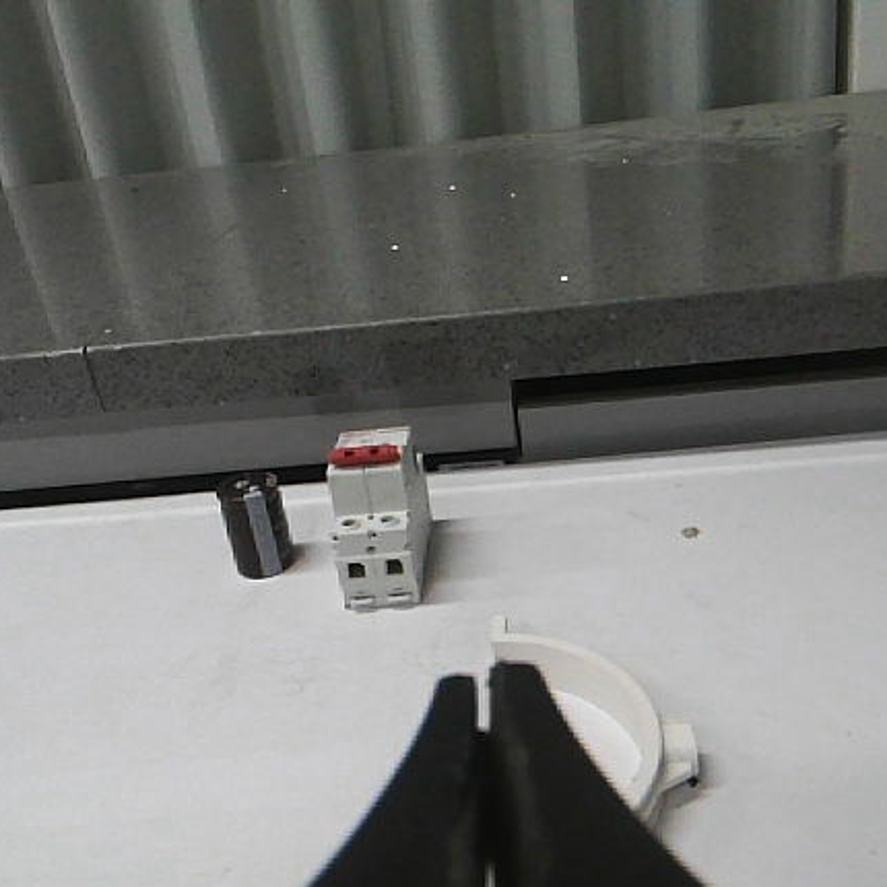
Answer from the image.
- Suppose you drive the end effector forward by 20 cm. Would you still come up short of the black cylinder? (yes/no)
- yes
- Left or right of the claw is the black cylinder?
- Left for the black cylinder.
